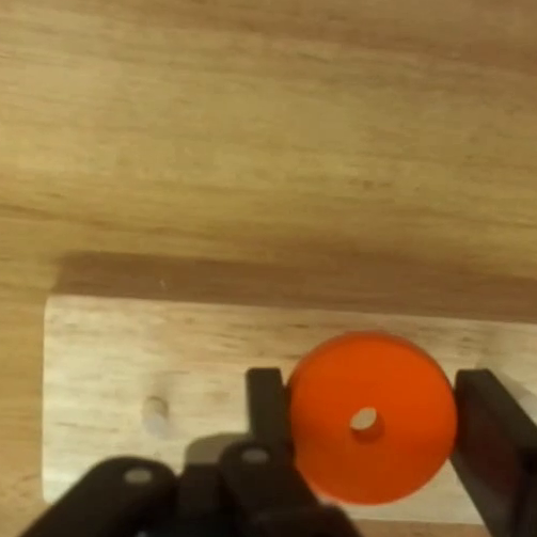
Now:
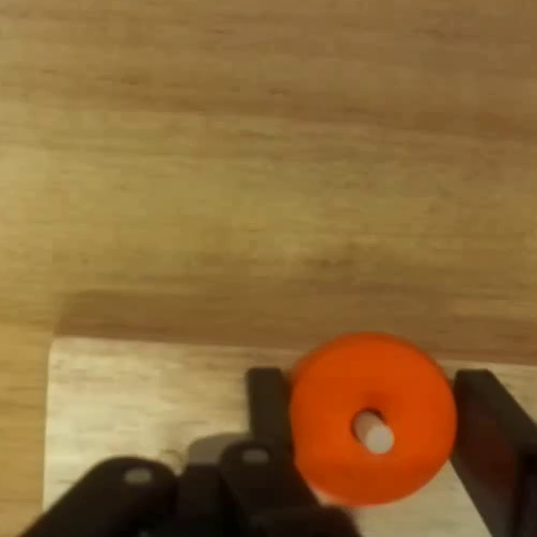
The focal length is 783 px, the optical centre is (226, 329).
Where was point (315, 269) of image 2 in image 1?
[358, 189]
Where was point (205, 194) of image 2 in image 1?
[260, 112]
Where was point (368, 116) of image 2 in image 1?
[419, 46]
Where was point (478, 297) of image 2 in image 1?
[511, 225]
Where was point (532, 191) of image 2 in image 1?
out of view
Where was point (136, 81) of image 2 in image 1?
[203, 1]
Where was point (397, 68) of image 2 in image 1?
[450, 1]
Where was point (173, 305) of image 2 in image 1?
[224, 215]
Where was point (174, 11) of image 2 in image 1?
out of view
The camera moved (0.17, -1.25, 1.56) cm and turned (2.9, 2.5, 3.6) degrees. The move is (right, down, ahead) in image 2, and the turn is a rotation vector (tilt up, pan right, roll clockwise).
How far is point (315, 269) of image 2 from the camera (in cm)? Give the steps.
Match in image 1: (358, 189)
Lens distortion: small
Without the rotation = (358, 189) rotated by (-2.9, -2.5, -3.6) degrees = (315, 223)
Shift in y = 223 - 269 = -46 px
Pixels from centre = 223 - 329 = -106 px
Depth = (focal length × move down - pixels from centre × move ahead) / shift = (783 × (-1.25) - (-106) × 1.56) / (-46) = (-978.75 - (-165.36)) / (-46) = -813.39 / (-46) = 17.7 cm
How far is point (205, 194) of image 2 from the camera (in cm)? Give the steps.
Match in image 1: (260, 112)
Lens distortion: small
Without the rotation = (260, 112) rotated by (-2.9, -2.5, -3.6) degrees = (213, 154)
Shift in y = 154 - 194 = -40 px
Pixels from centre = 154 - 329 = -175 px
Depth = (focal length × move down - pixels from centre × move ahead) / shift = (783 × (-1.25) - (-175) × 1.56) / (-40) = (-978.75 - (-273)) / (-40) = -705.75 / (-40) = 17.6 cm
